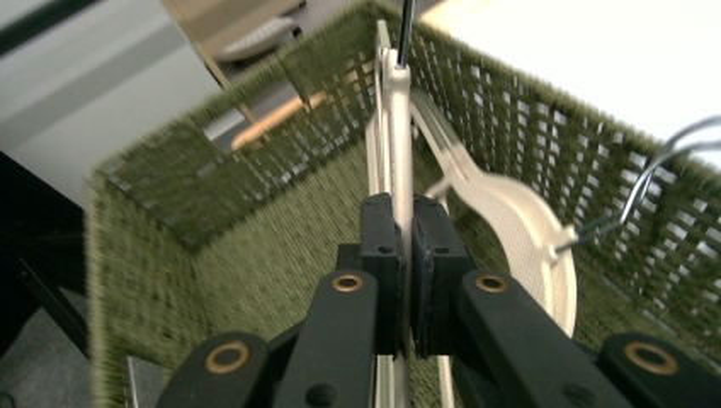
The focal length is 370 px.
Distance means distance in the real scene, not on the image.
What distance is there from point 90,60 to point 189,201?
1.084m

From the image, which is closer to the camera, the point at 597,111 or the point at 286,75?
the point at 597,111

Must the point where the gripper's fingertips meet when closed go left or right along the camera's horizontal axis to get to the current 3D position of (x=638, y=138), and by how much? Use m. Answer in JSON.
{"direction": "right", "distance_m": 0.109}

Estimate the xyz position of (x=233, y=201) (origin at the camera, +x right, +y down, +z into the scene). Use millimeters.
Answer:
(-119, -3, 344)

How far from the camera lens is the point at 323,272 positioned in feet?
0.978

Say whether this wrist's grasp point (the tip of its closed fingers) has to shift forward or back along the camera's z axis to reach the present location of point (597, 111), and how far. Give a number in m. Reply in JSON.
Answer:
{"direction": "forward", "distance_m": 0.056}

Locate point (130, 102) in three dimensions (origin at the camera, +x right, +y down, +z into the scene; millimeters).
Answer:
(-754, -331, 1196)

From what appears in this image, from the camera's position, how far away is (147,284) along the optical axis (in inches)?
9.62

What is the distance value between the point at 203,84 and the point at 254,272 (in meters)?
1.183

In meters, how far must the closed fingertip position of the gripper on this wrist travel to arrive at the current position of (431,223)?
0.022

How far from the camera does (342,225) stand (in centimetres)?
31.9

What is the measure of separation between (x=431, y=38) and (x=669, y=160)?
15.6cm

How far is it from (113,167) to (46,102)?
1.121 metres

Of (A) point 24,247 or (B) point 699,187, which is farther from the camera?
(A) point 24,247

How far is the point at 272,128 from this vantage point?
322 mm

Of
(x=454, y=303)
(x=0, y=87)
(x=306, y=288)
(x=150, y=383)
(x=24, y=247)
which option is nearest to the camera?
(x=454, y=303)

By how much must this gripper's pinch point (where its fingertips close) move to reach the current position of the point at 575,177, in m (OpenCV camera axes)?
(0.110, -0.022, 0.091)

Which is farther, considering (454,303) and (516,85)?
(516,85)

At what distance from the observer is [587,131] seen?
176 millimetres

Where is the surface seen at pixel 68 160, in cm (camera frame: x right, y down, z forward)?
(-94.5, -14.1, 118.3)

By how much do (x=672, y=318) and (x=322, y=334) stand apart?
240 millimetres

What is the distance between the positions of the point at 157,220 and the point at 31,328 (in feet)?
4.265

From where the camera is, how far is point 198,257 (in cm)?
34.7

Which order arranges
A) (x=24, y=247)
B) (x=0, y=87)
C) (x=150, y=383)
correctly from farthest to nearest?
(x=0, y=87), (x=24, y=247), (x=150, y=383)

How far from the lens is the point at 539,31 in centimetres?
39.0

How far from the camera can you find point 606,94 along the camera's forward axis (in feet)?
1.036

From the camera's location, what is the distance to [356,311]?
64mm
